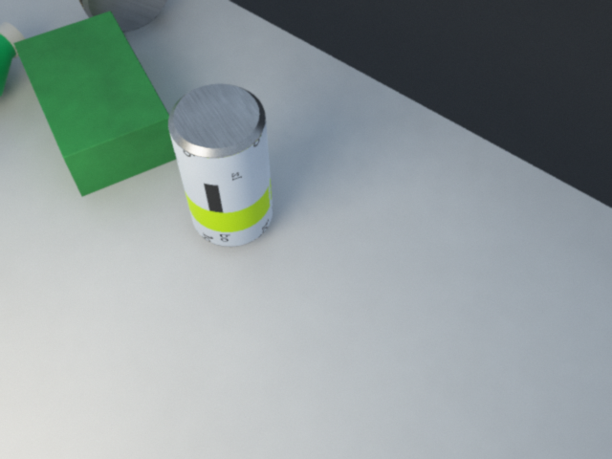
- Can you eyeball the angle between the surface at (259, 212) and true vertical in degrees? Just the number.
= 0
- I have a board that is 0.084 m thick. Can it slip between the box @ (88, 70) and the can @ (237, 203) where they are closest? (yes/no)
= No.
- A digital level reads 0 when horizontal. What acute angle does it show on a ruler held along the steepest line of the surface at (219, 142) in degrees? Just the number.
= 0
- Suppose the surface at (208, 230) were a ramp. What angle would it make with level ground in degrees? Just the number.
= 90
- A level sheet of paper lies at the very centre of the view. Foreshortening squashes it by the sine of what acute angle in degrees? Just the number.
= 58
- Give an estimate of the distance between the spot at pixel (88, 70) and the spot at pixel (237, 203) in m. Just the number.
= 0.197
